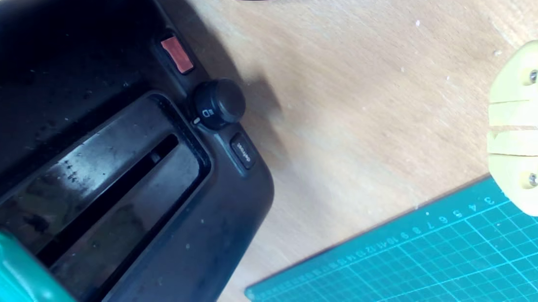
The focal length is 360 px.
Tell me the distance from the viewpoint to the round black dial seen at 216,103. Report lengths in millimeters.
About 256 millimeters from the camera.
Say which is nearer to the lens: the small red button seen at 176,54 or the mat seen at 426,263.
The small red button is nearer.
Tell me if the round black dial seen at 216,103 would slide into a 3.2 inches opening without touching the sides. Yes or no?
Yes
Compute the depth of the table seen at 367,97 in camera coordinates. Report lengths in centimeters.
Roughly 28.4 centimeters.
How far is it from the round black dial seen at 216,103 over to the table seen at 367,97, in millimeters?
About 117 millimeters.
